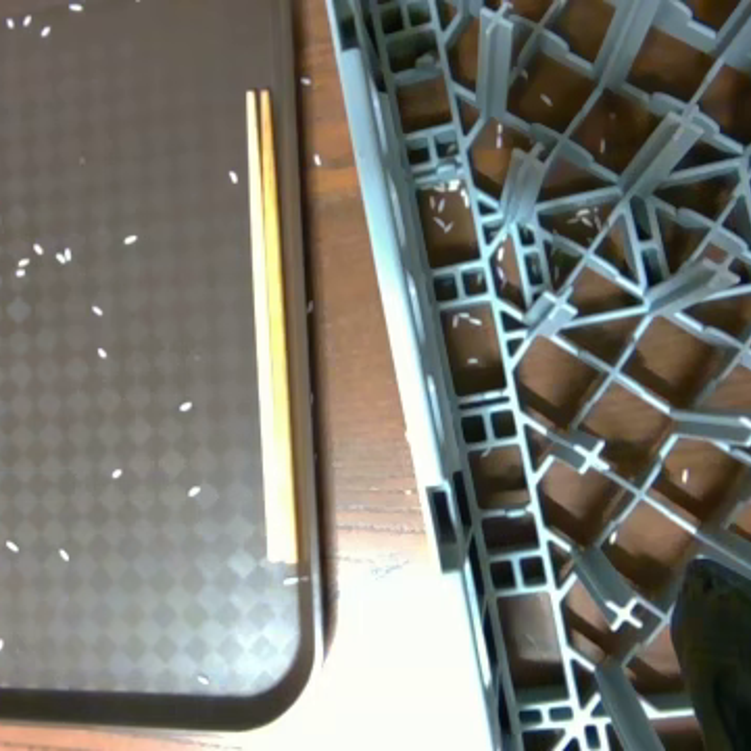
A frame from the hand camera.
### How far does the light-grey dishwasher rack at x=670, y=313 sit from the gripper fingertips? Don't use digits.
twenty-six centimetres

